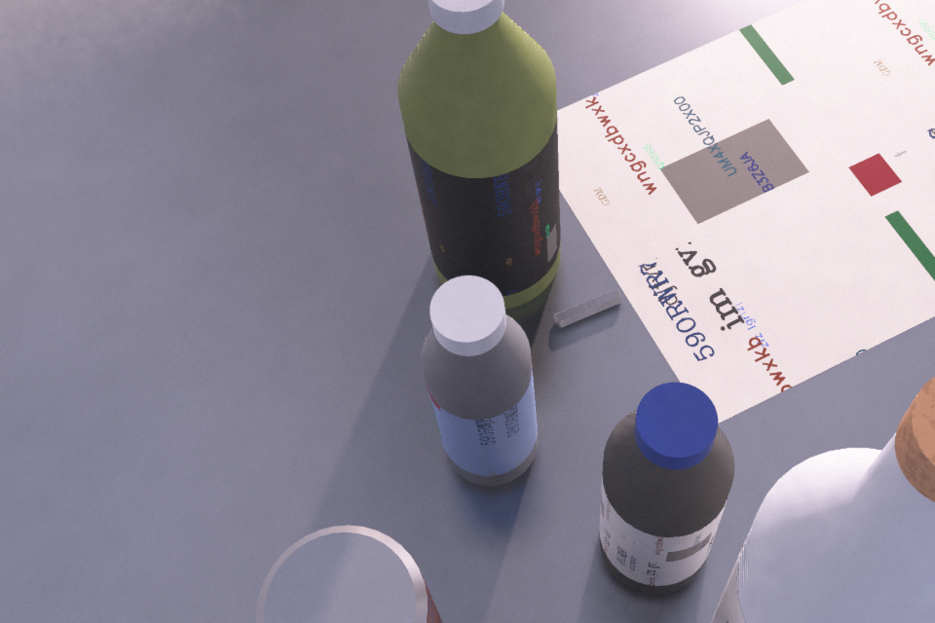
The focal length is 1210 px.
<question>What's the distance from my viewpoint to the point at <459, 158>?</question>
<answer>520 mm</answer>
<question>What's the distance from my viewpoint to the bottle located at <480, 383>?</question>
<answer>500 mm</answer>
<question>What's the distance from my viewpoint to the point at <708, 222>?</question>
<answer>659 mm</answer>
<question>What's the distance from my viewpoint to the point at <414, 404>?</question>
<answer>624 mm</answer>
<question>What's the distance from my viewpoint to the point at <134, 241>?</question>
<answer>684 mm</answer>
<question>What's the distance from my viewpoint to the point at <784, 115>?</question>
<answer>686 mm</answer>
